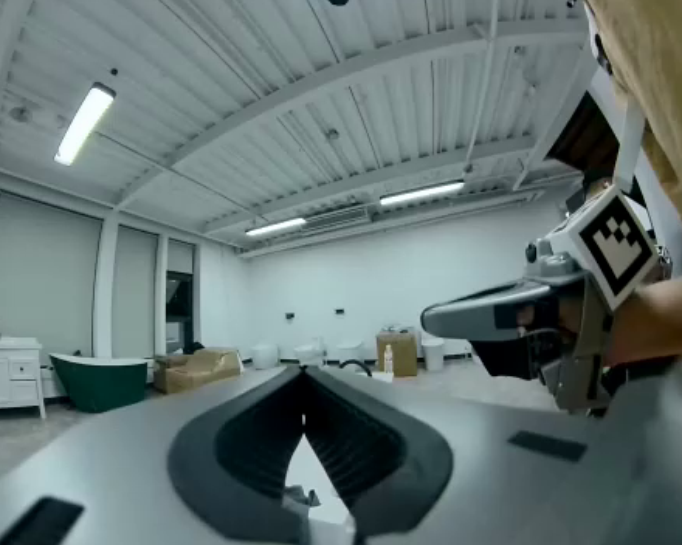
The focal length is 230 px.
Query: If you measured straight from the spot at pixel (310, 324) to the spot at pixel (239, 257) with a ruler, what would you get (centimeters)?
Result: 227.0
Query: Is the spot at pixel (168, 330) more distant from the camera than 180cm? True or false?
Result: true
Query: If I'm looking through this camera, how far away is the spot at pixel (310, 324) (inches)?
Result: 187.6
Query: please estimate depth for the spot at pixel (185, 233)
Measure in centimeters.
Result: 374.4
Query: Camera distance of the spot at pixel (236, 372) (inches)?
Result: 107.2
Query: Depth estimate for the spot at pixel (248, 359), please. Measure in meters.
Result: 4.974
